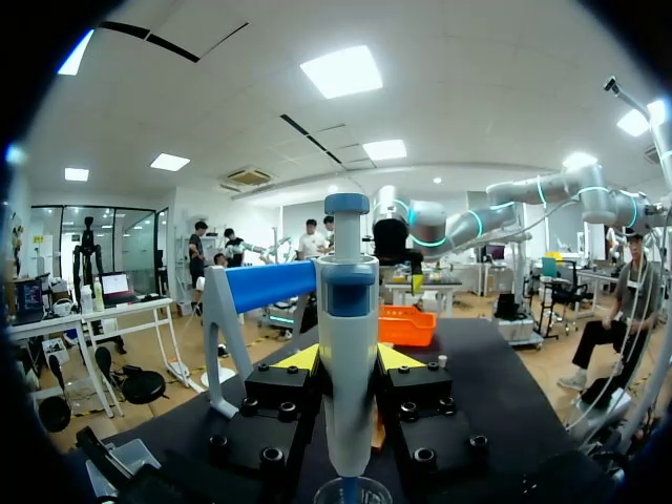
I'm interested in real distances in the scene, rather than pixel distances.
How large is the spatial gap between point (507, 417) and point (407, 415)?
385 millimetres

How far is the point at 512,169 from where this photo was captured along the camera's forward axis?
3.02m

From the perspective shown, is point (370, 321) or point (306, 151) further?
point (306, 151)

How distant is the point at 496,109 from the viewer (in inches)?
64.62

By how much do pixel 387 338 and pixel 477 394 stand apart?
341 millimetres

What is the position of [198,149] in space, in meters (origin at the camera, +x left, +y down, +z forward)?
(2.141, -1.645, 2.408)

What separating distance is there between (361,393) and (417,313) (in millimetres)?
702

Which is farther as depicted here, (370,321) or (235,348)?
(235,348)

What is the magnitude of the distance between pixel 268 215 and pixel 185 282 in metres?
3.43

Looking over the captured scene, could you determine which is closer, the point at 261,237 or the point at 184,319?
the point at 184,319

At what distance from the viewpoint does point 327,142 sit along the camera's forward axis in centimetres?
288.1

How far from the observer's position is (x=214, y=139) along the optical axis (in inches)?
89.12

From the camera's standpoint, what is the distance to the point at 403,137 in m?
2.70

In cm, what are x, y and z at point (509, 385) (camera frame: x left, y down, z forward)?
(-35.3, 26.6, 32.9)

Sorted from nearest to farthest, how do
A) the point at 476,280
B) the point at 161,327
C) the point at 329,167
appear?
the point at 161,327 → the point at 329,167 → the point at 476,280

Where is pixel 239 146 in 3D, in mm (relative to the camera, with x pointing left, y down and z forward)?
(1532, -1676, 2633)

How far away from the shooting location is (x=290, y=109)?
196.5cm

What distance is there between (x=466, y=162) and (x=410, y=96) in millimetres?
2216

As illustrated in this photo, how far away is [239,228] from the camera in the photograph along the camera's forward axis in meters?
5.34

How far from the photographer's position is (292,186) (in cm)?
454.2

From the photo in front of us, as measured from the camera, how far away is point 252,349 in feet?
7.29

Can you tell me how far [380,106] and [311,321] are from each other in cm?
276.2

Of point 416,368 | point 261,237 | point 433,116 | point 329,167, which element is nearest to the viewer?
point 416,368
